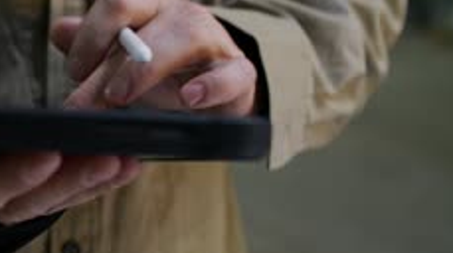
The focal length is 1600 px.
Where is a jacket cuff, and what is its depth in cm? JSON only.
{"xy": [277, 74], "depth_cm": 91.0}
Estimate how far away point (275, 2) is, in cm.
97.6
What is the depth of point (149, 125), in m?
0.719
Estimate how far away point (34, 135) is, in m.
0.717
